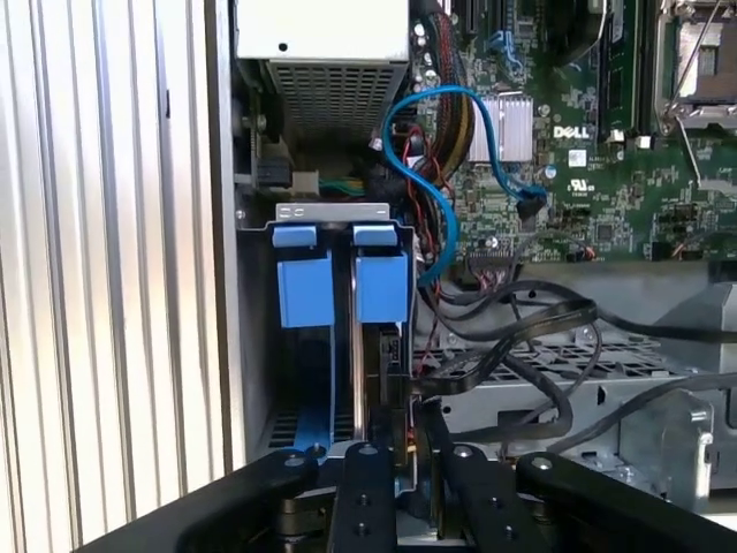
Measured from the camera, the farther of the spot at column 270, row 362 and the spot at column 167, row 179 is the spot at column 167, row 179.
The depth of the spot at column 362, row 72 is 17 cm.
From where the picture was taken, the spot at column 127, row 257 is about 32 cm away.
As the crow flies, the spot at column 127, row 257 to the spot at column 167, row 179 is 6 cm.
The camera sees the spot at column 504, row 23 at a depth of 31 cm.
